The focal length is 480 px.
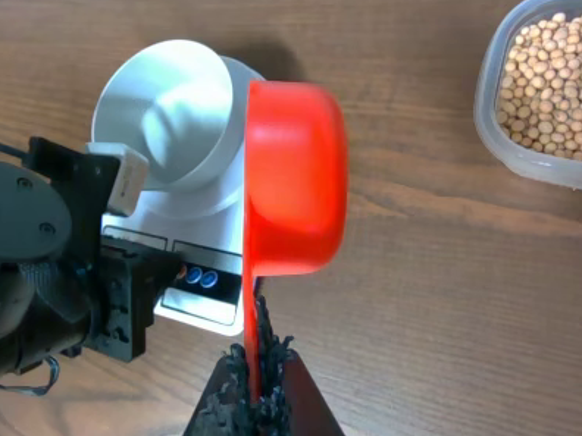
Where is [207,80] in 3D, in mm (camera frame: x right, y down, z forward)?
(-66, -110, 374)

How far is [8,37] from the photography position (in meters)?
0.54

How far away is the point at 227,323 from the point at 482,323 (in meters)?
0.18

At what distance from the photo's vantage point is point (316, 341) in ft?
1.16

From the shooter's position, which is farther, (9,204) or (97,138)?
(97,138)

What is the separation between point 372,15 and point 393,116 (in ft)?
0.31

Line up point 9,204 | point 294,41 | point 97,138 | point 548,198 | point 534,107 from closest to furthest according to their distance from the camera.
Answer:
point 9,204, point 534,107, point 548,198, point 97,138, point 294,41

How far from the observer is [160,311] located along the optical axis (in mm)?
382

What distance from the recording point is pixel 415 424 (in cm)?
32.1

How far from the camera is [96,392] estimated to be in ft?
1.30

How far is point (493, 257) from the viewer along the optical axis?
333mm

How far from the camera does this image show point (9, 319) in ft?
0.67

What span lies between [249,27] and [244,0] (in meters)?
0.03

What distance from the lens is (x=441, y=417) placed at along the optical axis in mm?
318

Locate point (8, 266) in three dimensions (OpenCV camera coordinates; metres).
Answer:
(-0.116, 0.020, 0.185)

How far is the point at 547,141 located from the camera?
285 millimetres

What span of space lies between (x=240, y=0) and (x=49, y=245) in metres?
0.34

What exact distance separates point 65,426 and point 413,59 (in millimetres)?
424

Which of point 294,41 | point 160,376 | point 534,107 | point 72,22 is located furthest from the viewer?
point 72,22

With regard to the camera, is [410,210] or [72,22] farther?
[72,22]

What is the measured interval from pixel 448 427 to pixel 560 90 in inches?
8.56

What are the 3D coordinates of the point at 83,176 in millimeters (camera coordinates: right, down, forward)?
(-127, -25, 280)
